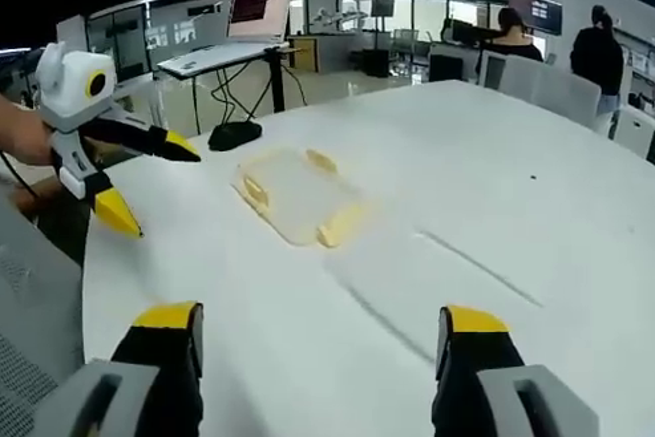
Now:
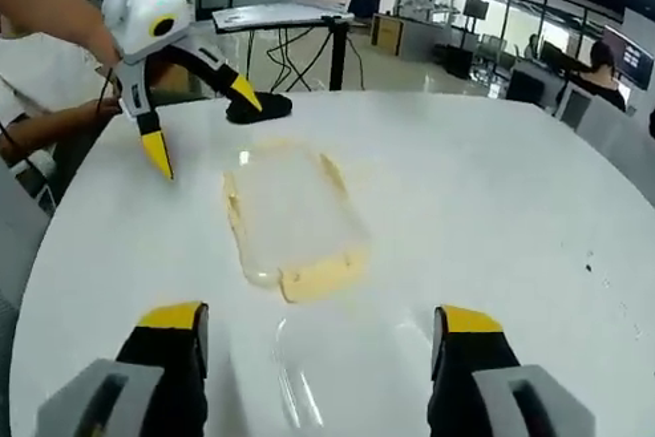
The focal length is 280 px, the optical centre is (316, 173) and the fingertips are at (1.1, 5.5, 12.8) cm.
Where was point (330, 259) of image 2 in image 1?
[344, 213]
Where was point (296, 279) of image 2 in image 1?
[329, 229]
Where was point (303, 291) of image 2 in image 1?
[337, 236]
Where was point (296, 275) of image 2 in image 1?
[327, 227]
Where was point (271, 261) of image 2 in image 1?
[303, 226]
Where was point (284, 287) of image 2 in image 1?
[325, 237]
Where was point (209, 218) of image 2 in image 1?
[236, 216]
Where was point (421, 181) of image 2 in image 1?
[387, 153]
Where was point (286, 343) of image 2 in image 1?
[339, 270]
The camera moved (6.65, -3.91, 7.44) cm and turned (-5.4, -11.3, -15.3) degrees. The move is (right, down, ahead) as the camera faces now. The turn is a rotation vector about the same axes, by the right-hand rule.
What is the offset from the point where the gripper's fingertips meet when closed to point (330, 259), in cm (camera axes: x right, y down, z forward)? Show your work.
Same point in image 1: (344, 213)
Lens distortion: small
With the camera's turn undone = (344, 213) rotated by (5.4, 11.3, 15.3) degrees = (392, 201)
Parallax in x = 392 − 330 = 62 px
Pixels from centre = 392 − 316 = 76 px
Depth = (focal length × move right − pixels from centre × move ahead) ÷ parallax = (280 × 6.65 − 76 × 7.44) ÷ 62 = (1862 − 565.44) ÷ 62 = 1296.56 ÷ 62 = 20.9 cm
Right of the camera ≈ 1.1 cm
Down from the camera ≈ 6.7 cm
Offset = (right, down, depth) − fingertips = (1.1, 6.7, 20.9) − (1.1, 5.5, 12.8) = (0.0, 1.2, 8.1) cm
If I closed now, would that point be between the fingertips? no
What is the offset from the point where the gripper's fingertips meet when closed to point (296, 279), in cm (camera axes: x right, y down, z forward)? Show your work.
Same point in image 1: (329, 229)
Lens distortion: small
With the camera's turn undone = (329, 229) rotated by (5.4, 11.3, 15.3) degrees = (372, 212)
Parallax in x = 372 − 296 = 76 px
Pixels from centre = 372 − 316 = 56 px
Depth = (focal length × move right − pixels from centre × move ahead) ÷ parallax = (280 × 6.65 − 56 × 7.44) ÷ 76 = (1862 − 416.64) ÷ 76 = 1445.36 ÷ 76 = 19.0 cm
Right of the camera ≈ -1.4 cm
Down from the camera ≈ 7.6 cm
Offset = (right, down, depth) − fingertips = (-1.4, 7.6, 19.0) − (1.1, 5.5, 12.8) = (-2.5, 2.1, 6.2) cm
If I closed now, would that point be between the fingertips? no
